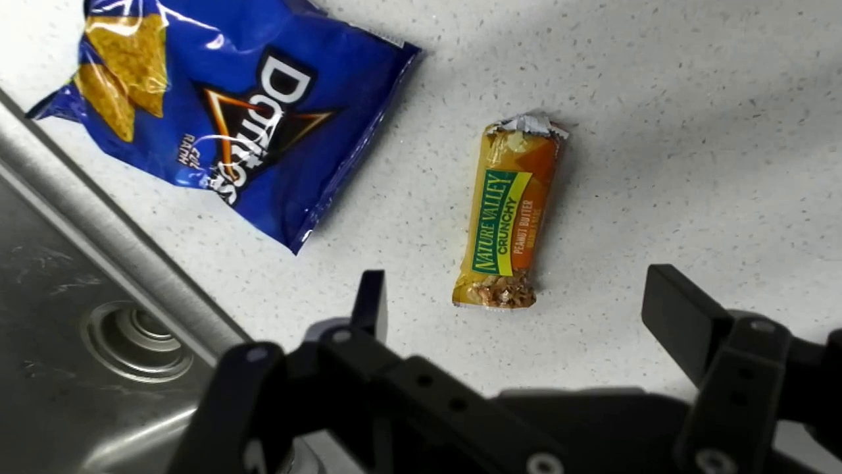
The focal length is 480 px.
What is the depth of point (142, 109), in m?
0.226
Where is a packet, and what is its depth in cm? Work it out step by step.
Position in the image: (521, 149)
Edge pixels: (472, 205), (541, 218)
Span in pixels = √((541 − 472)² + (218 − 205)²) = 70 px
Actual span ≈ 3.9 cm
Depth = focal length × actual span ÷ span in pixels = 480 × 3.9 ÷ 70 = 26.7 cm
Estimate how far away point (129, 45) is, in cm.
21.3
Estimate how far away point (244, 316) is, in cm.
33.7
